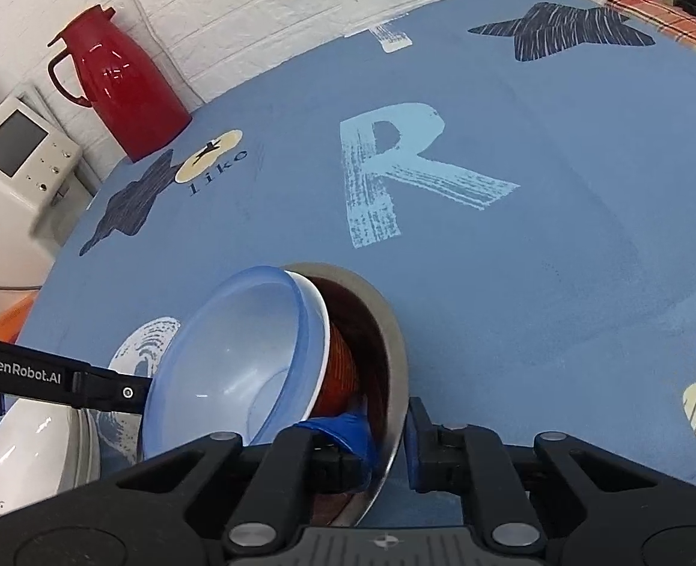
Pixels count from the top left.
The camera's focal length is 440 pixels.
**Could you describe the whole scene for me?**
A blue surface decorated with dark stars and a large pale letter R spreads out below a white brick wall. A red jug stands near the wall, and in the foreground there are nested bowls, including a translucent blue one and a metal one, with a stack of white dishes to the left. Black gripper parts reach in from the bottom and left edges.

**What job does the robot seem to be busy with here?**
It seems to be handling or stacking bowls.

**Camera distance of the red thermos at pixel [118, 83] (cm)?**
63.8 cm

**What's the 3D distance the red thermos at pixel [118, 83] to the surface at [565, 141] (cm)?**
69.4 cm

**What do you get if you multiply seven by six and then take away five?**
You get 37.

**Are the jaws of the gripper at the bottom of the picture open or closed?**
They look open, with a gap between the two black fingers.

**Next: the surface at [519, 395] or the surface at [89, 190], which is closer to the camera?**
The surface at [519, 395]

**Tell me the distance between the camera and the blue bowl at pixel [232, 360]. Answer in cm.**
18.9 cm

